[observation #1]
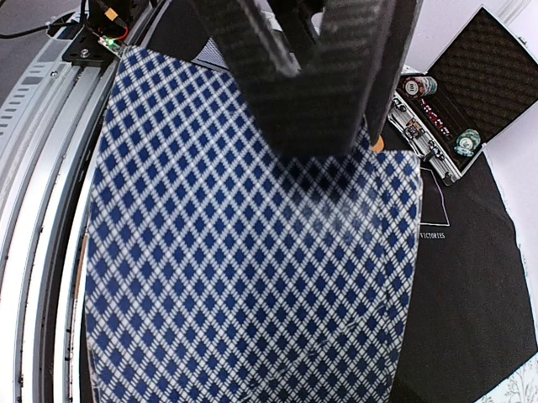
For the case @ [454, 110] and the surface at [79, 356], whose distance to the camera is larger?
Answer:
case @ [454, 110]
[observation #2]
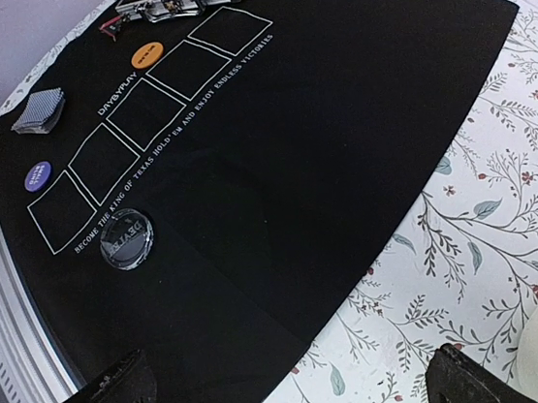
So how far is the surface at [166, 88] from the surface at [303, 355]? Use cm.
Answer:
32.5
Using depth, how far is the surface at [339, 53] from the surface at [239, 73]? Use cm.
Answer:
11.3
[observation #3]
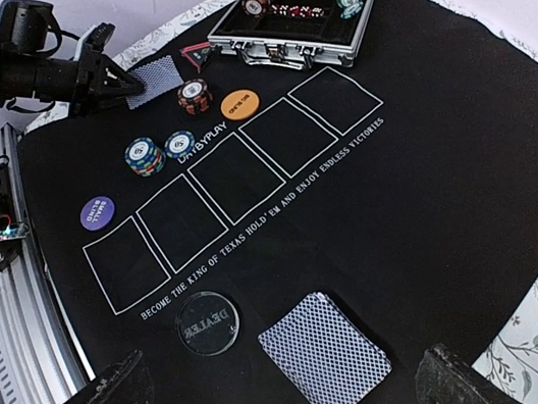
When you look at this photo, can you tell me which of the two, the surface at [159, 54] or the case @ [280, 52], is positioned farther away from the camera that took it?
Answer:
surface at [159, 54]
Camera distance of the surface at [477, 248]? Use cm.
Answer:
29.0
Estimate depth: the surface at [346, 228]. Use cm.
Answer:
32.6
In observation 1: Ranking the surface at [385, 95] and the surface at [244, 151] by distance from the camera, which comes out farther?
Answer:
surface at [385, 95]
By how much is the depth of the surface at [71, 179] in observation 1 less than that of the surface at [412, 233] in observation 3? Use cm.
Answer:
8.4
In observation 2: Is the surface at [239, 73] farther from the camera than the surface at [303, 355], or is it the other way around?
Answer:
surface at [239, 73]
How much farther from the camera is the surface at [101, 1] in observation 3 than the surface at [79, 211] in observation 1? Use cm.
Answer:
28.2
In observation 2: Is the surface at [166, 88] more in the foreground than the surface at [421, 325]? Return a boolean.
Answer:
false
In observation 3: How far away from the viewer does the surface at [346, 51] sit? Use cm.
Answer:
38.7
